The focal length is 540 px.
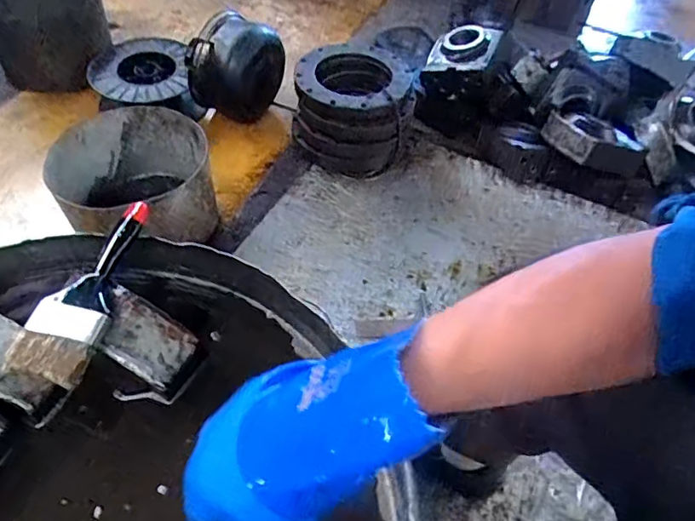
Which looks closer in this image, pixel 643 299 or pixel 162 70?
pixel 643 299

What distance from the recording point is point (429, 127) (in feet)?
4.738

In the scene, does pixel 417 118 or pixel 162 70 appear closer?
pixel 162 70

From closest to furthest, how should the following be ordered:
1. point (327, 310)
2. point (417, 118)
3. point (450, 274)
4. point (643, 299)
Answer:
point (643, 299) < point (327, 310) < point (450, 274) < point (417, 118)

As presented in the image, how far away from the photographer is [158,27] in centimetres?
158.7

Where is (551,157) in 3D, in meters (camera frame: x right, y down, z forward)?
(0.473, -0.238, 1.252)

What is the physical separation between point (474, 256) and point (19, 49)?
1.209 m

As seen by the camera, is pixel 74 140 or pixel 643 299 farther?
pixel 74 140

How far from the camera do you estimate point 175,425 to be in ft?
1.714

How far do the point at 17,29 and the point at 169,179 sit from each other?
1.893ft

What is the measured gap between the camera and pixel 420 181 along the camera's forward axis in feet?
4.245

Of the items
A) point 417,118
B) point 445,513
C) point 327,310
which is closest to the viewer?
point 445,513

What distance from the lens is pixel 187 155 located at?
3.678 ft

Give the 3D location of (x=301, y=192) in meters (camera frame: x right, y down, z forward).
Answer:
(-0.100, -0.148, 1.179)

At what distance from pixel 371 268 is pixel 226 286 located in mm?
519

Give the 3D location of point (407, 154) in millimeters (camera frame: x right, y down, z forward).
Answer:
(144, -255, 1298)

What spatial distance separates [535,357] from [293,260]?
0.789m

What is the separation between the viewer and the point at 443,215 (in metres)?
1.244

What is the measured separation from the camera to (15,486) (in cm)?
46.6

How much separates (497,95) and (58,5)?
111.9 cm

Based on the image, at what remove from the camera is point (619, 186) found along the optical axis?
1.303 metres

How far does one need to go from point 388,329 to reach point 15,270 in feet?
2.063

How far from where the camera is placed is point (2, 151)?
1.215 metres
